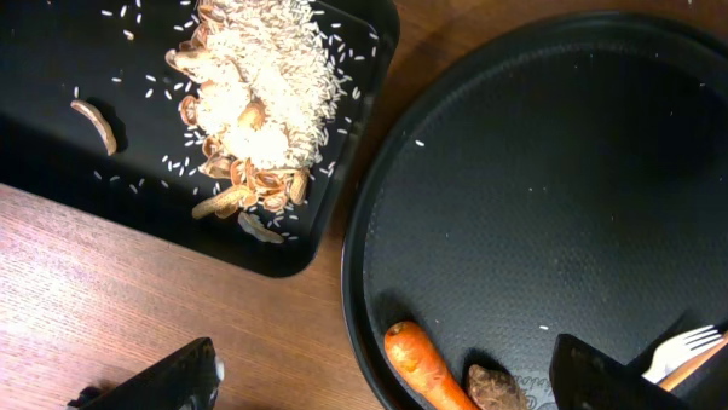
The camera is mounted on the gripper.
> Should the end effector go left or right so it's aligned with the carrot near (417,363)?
Right.
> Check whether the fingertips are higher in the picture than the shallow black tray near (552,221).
No.
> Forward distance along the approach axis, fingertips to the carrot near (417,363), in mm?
About 132 mm.
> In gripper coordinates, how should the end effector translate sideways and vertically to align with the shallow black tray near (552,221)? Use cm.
12.4 cm right, 6.1 cm down.
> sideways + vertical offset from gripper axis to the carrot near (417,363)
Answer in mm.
21 mm right, 141 mm down.
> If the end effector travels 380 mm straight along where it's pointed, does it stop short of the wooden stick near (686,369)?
No.
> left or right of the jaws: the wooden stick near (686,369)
Right.
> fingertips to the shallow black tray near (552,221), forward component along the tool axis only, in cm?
About 19.5 cm.
